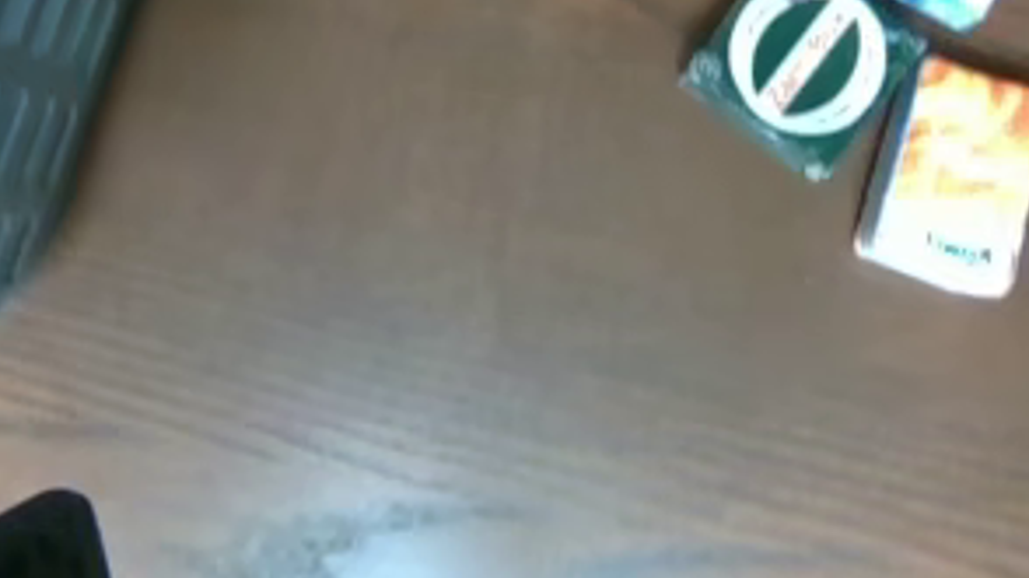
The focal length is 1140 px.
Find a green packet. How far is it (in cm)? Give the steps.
Position in the image: (803, 57)
Edge pixels: (733, 8), (876, 114)
Span in pixels = √((876 − 733)² + (114 − 8)²) = 178 px
True span ≈ 6.3 cm
Distance from the camera = focal length × true span ÷ span in pixels = 1140 × 6.3 ÷ 178 = 40.3 cm
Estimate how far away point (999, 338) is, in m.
0.42
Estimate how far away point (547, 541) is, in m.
0.41
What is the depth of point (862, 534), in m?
0.41
